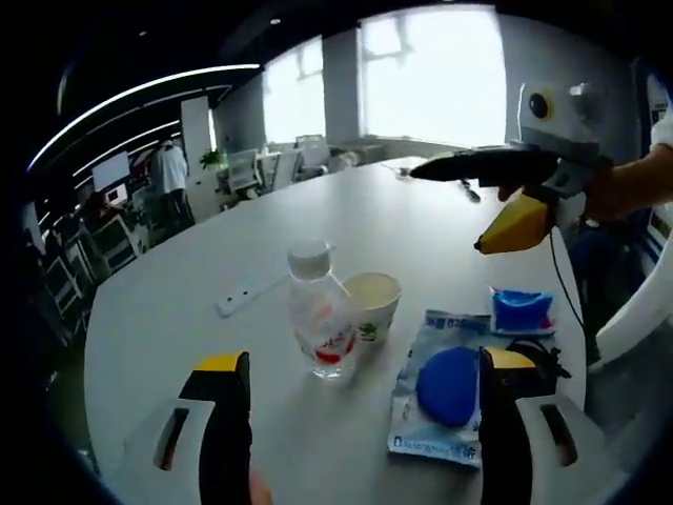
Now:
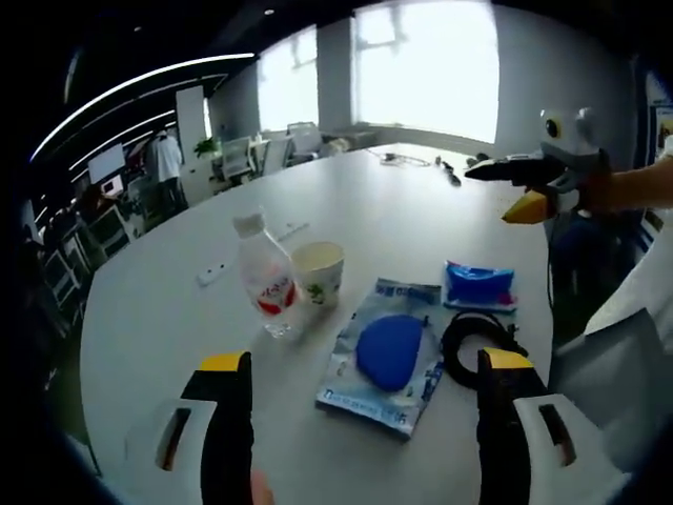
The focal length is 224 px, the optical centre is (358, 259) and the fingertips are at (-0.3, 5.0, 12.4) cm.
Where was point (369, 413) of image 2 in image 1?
[441, 454]
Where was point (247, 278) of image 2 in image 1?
[296, 320]
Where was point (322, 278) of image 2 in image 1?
[378, 317]
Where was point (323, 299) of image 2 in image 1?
[374, 337]
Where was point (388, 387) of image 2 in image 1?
[454, 425]
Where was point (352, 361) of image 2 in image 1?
[414, 402]
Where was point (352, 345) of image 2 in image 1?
[412, 385]
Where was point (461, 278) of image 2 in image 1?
[506, 305]
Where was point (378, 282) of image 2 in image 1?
[427, 314]
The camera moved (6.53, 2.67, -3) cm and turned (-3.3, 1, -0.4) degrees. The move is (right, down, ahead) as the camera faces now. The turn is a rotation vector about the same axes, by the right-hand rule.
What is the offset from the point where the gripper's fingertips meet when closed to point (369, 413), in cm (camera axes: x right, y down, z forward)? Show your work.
In image 1: (441, 454)
Lens distortion: too large to triangulate
Depth by eye ≈ 18.2 cm
Right of the camera ≈ 1.1 cm
Down from the camera ≈ 15.1 cm
Offset = (right, down, depth) − fingertips = (1.1, 15.1, 18.2) − (-0.3, 5.0, 12.4) = (1.4, 10.1, 5.8) cm
Between the fingers? no
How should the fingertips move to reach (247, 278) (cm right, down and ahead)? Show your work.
In image 1: (296, 320)
Lens distortion: too large to triangulate
Depth by eye ≈ 20.4 cm
Right of the camera ≈ -11.1 cm
Down from the camera ≈ 1.9 cm
Offset = (right, down, depth) − fingertips = (-11.1, 1.9, 20.4) − (-0.3, 5.0, 12.4) = (-10.8, -3.1, 8.0) cm
Between the fingers? no
